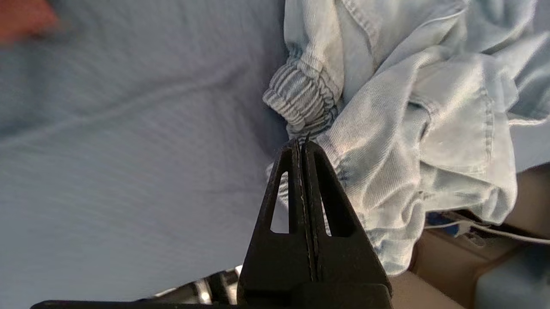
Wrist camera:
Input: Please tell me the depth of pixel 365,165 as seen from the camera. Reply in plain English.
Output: Somewhere near 19.3 cm.
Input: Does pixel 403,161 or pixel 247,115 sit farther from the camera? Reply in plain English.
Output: Looks like pixel 247,115.
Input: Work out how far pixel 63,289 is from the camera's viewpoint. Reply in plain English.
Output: About 20.7 cm from the camera.
